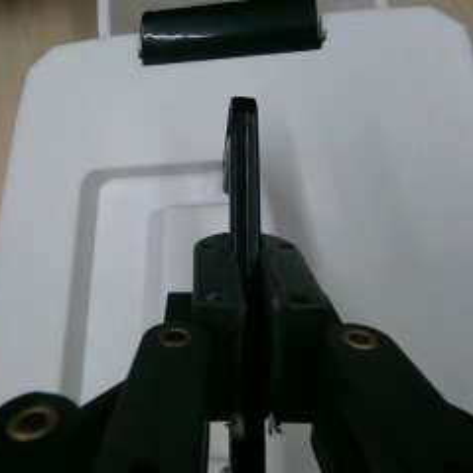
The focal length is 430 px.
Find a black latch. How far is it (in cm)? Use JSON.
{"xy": [241, 28], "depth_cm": 15.1}
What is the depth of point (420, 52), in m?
0.137
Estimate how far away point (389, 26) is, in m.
0.145
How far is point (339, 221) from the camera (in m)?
0.122
